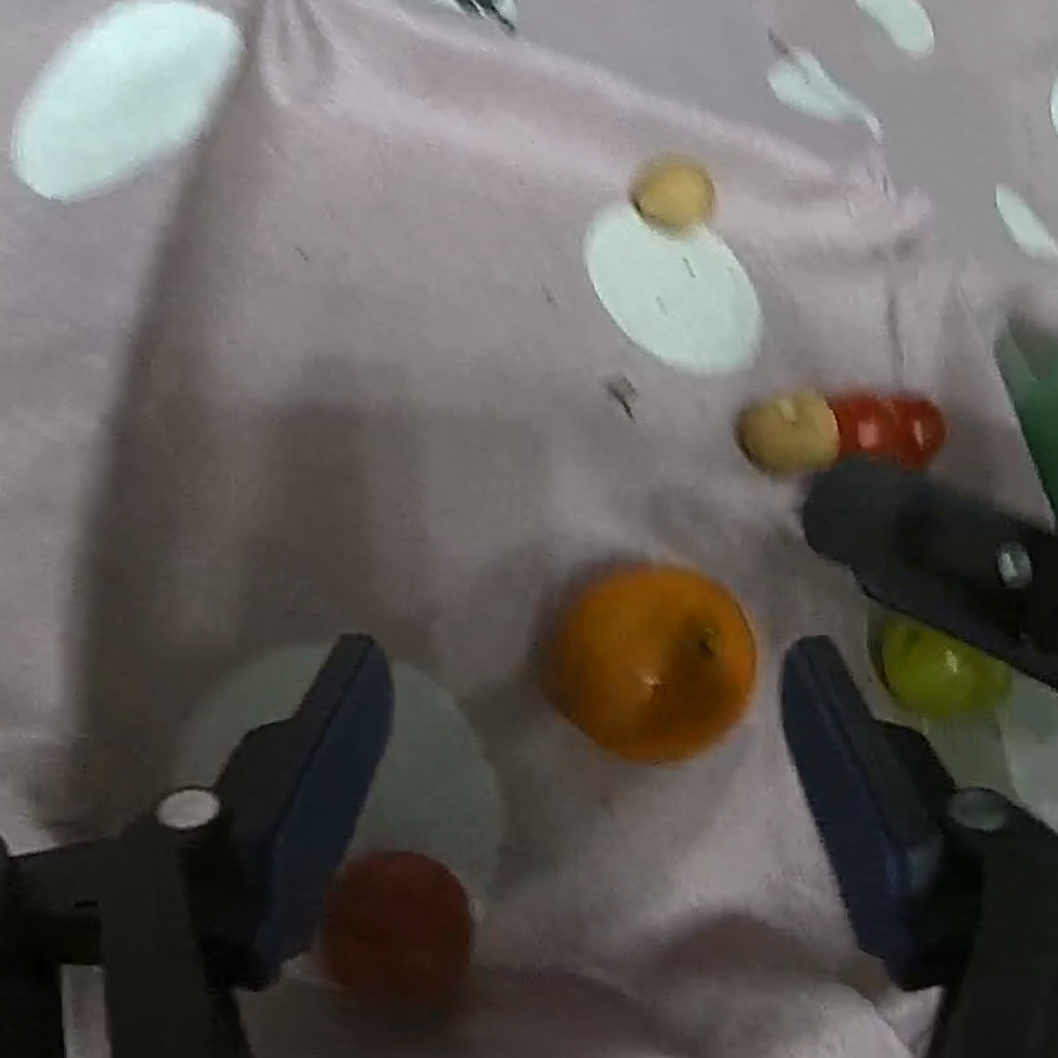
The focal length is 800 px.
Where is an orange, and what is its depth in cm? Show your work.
Position in the image: (650, 659)
Edges: (567, 607), (741, 715)
Apparent size = sqrt((741 - 567)^2 + (715 - 607)^2) = 205 px
Physical size ≈ 4.2 cm
Depth = focal length * physical size / apparent size = 800 * 4.2 / 205 = 16.4 cm
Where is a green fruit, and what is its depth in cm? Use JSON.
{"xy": [934, 677], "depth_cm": 19.6}
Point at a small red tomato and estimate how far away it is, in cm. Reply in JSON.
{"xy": [396, 931], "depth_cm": 11.1}
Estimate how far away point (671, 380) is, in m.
0.237
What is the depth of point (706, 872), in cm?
16.4
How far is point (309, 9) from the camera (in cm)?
20.3
